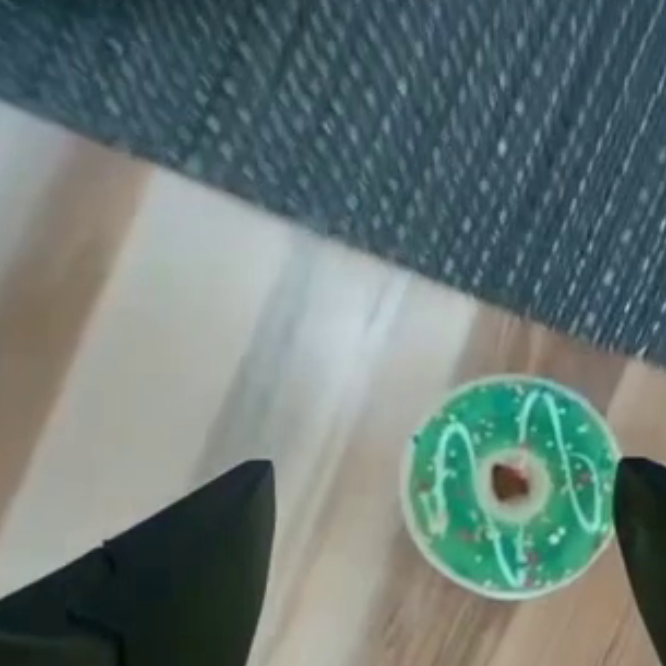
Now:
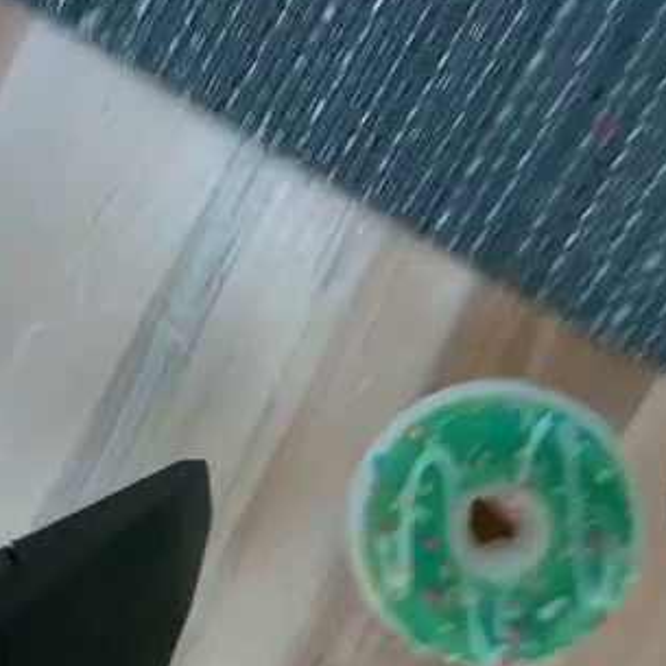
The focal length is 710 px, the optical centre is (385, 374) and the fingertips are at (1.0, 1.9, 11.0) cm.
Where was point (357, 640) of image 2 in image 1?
[420, 597]
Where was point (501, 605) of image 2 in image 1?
[520, 538]
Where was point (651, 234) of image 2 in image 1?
[605, 256]
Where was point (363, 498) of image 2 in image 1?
[408, 468]
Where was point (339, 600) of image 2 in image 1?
[403, 565]
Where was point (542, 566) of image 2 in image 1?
[548, 505]
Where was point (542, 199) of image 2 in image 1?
[520, 242]
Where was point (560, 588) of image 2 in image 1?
[562, 519]
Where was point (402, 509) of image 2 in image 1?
[436, 471]
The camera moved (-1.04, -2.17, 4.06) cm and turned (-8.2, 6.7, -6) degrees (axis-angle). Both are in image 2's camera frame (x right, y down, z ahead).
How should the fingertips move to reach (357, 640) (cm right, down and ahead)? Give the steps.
Match in image 1: (420, 597)
Lens distortion: small
Without the rotation = (420, 597) rotated by (8.2, -6.7, 6) degrees = (320, 488)
Disparity in y = 488 - 640 = -152 px
Pixels from centre = 488 - 374 = 114 px
Depth = (focal length * move down - pixels from centre * move ahead) / disparity = (710 * (-2.17) - 114 * 4.06) / (-152) = (-1540.7 - 462.84) / (-152) = -2003.54 / (-152) = 13.2 cm
Right of the camera = (x - centre x) * depth / focal length = (357 - 385) * 13.2 / 710 = -0.5 cm
Down from the camera = (y - centre y) * depth / focal length = (640 - 374) * 13.2 / 710 = 4.9 cm
Offset = (right, down, depth) - fingertips = (-0.5, 4.9, 13.2) - (1.0, 1.9, 11.0) = (-1.5, 3.0, 2.2) cm
Would the fingertips close on that exact spot? no
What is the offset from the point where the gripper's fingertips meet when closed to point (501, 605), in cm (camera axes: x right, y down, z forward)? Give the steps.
Match in image 1: (520, 538)
Lens distortion: small
Without the rotation = (520, 538) rotated by (8.2, -6.7, 6) degrees = (421, 441)
Disparity in y = 441 - 605 = -164 px
Pixels from centre = 441 - 374 = 67 px
Depth = (focal length * move down - pixels from centre * move ahead) / disparity = (710 * (-2.17) - 67 * 4.06) / (-164) = (-1540.7 - 272.02) / (-164) = -1812.72 / (-164) = 11.1 cm
Right of the camera = (x - centre x) * depth / focal length = (501 - 385) * 11.1 / 710 = 1.8 cm
Down from the camera = (y - centre y) * depth / focal length = (605 - 374) * 11.1 / 710 = 3.6 cm
Offset = (right, down, depth) - fingertips = (1.8, 3.6, 11.1) - (1.0, 1.9, 11.0) = (0.8, 1.7, 0.1) cm
Would the fingertips close on that exact spot? maybe
